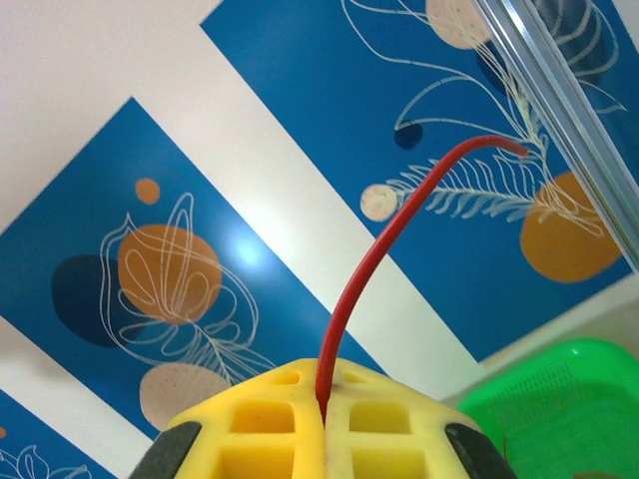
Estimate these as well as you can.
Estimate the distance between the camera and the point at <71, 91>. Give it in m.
0.495
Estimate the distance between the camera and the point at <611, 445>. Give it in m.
0.514
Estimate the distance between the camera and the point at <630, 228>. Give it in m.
0.503
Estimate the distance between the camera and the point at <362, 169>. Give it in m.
0.513
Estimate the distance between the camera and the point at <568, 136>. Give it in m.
0.471
